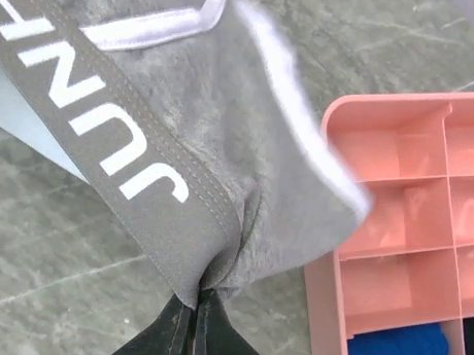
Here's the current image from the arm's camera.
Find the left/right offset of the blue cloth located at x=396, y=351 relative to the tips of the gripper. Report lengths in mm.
Right by 158mm

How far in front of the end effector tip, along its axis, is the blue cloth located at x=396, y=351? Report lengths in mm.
Approx. 89mm

